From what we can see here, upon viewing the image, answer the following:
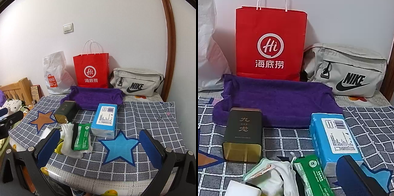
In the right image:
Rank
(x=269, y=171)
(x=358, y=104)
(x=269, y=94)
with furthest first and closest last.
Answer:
1. (x=358, y=104)
2. (x=269, y=94)
3. (x=269, y=171)

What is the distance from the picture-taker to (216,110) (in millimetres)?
445

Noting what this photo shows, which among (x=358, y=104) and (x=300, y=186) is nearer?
(x=300, y=186)

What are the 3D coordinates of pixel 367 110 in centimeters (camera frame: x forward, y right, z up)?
(65.4, 26.7, -4.2)

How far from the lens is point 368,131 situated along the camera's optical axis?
1.760 feet

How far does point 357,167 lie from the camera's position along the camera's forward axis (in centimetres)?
9.7

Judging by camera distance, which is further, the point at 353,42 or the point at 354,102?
the point at 353,42

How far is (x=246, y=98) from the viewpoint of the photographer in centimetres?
58.0

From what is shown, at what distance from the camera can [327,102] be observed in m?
0.597

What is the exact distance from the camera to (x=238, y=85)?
2.004ft

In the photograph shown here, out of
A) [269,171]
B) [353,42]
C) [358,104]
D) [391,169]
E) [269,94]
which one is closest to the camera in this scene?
[269,171]

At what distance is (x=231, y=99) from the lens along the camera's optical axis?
500 mm

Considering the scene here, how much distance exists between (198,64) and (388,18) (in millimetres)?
813

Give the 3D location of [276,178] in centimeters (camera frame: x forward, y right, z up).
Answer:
(29.1, -2.9, -13.4)

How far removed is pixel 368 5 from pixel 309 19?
0.922 feet

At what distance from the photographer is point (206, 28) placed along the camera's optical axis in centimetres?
46.0

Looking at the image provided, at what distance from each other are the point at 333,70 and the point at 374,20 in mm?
339

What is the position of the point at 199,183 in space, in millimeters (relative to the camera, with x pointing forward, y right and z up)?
(297, -179, -166)

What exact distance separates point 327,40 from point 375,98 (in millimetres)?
315

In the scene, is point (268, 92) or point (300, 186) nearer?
point (300, 186)

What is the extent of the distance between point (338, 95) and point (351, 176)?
0.632 meters

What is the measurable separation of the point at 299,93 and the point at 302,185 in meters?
0.380

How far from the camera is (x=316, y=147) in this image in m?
0.420
